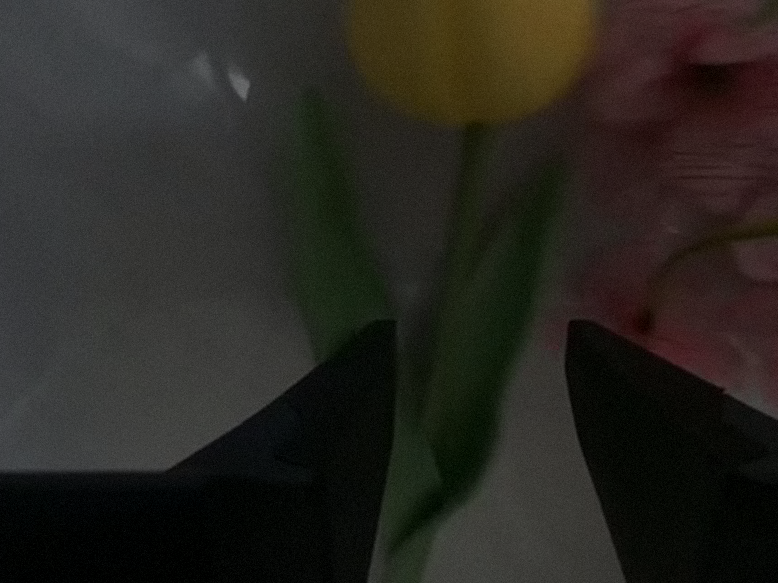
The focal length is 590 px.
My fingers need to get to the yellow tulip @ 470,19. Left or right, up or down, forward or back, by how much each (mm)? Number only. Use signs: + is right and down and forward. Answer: [-7, -58, -5]
